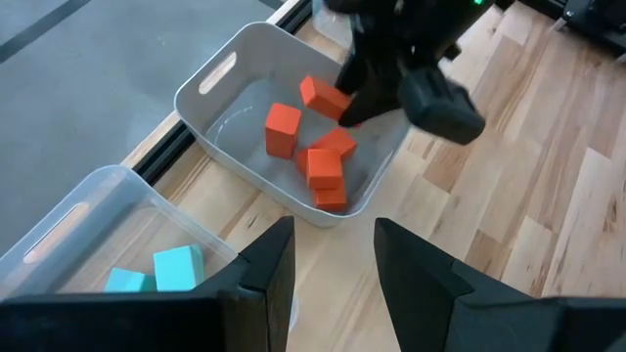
Could you work out how the light blue block near (x=179, y=263) must move to reach the red-orange cube near (x=281, y=122), in terms of the camera's left/right, up/down and forward/back?
Right 7.9 centimetres / up 12.3 centimetres / forward 4.4 centimetres.
Is the red-orange cube near (x=281, y=122) too wide to fit between gripper fingers that open to 2 centimetres? Return a boolean.
True
